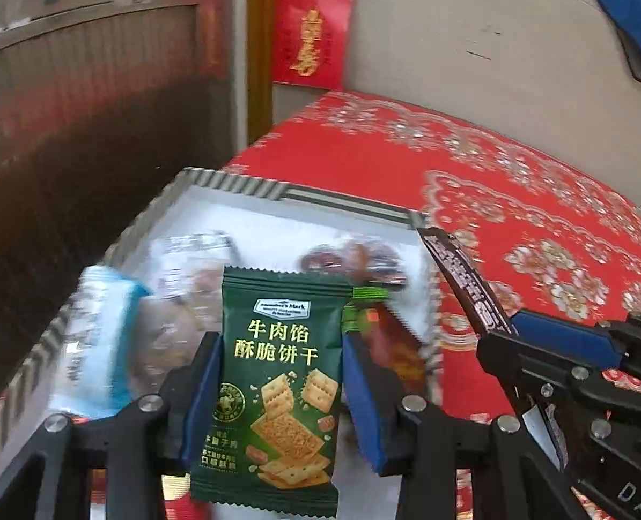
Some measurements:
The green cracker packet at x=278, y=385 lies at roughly 10.8 centimetres from the camera.
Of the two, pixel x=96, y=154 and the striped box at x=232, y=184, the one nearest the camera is the striped box at x=232, y=184.
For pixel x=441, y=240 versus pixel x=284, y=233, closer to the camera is pixel x=441, y=240.
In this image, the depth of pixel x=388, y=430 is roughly 7.3 centimetres.
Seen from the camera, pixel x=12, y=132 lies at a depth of 23.0 centimetres.
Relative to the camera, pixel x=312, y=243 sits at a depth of 27.4 centimetres.
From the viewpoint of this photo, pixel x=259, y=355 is 11.2 centimetres away.
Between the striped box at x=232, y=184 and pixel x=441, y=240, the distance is 19.6 centimetres.
